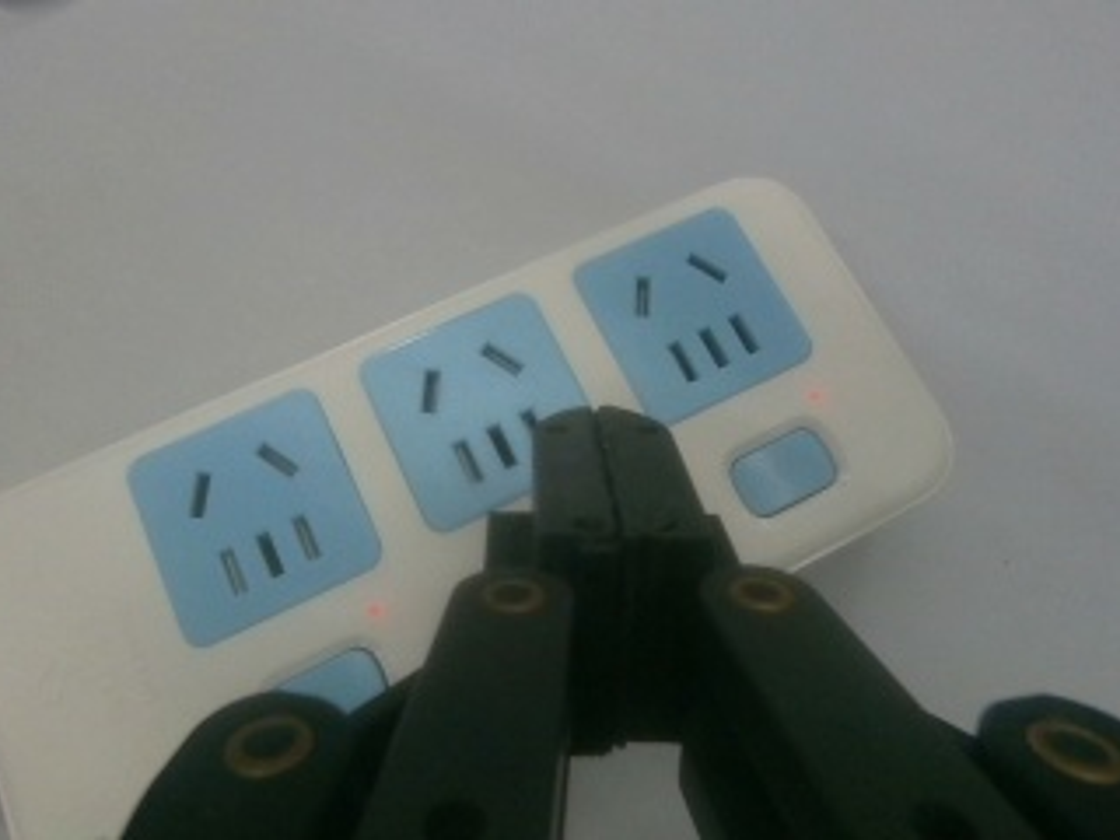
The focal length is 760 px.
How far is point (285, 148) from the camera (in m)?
0.180
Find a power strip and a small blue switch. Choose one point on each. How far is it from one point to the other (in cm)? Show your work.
Power strip: pixel (236, 554), depth ≈ 12.4 cm
Small blue switch: pixel (782, 474), depth ≈ 13.0 cm
Gap across the image ≈ 9.2 cm
Depth gap = 13.0 - 12.4 = 0.6 cm
Straight-line distance = sqrt(gap across the image^2 + depth gap^2) = sqrt(9.2^2 + 0.6^2) = 9.2 cm
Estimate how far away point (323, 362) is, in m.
0.134
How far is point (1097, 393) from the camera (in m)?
0.169
